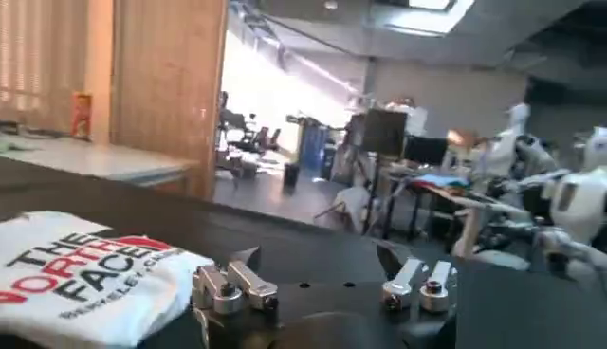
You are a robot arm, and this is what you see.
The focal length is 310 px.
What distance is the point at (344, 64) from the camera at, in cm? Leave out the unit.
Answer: 427
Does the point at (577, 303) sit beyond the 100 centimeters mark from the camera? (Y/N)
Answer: N
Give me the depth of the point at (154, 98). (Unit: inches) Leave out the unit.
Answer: 64
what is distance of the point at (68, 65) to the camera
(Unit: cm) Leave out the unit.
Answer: 174
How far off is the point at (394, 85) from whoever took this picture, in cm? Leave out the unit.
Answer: 438
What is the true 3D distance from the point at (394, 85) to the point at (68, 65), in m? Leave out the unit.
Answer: 3.77
